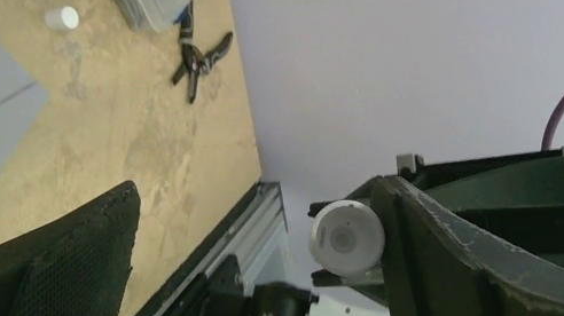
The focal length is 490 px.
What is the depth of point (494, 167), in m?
0.21
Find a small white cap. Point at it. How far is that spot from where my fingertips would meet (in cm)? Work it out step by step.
Where the fingertips would meet: pixel (264, 183), depth ≈ 14.8 cm
Small white cap: pixel (345, 230), depth ≈ 13.4 cm
Ahead = object depth − fingertip depth = 13.4 − 14.8 = -1.4 cm
Right of the fingertips ≈ 2.3 cm
Down from the fingertips ≈ 1.1 cm
Total distance = √(ahead² + right² + down²) = √((-1.4)² + 2.3² + 1.1²) = 2.9 cm
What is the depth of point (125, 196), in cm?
13.0
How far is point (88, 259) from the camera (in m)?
0.11
